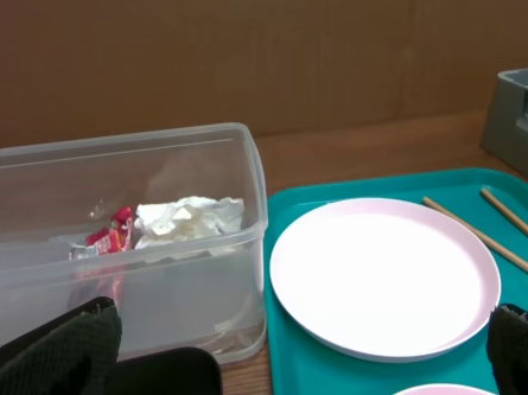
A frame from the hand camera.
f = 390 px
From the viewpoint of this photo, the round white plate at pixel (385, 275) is 0.34 metres away.
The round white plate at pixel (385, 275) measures 0.18 metres across.
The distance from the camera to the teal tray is 0.27 metres.
